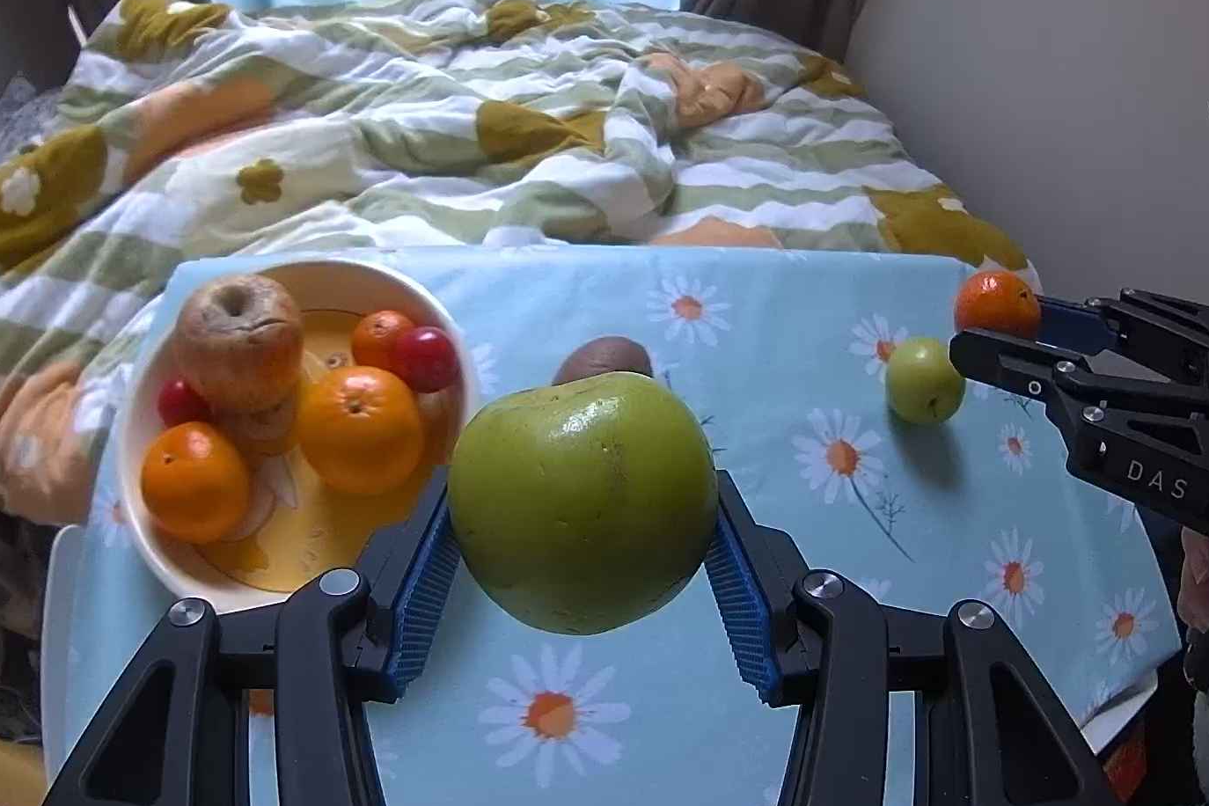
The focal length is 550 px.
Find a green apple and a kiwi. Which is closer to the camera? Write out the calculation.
Green apple: pixel (584, 492), depth: about 8.2 cm
Kiwi: pixel (613, 353), depth: about 26.3 cm
Compare the depths: 8.2 < 26.3
Answer: green apple
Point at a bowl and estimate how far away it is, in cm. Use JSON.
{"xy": [301, 527], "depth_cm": 21.9}
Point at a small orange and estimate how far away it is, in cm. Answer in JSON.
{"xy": [193, 468], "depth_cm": 18.4}
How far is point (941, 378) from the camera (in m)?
0.26
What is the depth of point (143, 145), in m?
0.55
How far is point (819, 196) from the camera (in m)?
0.68
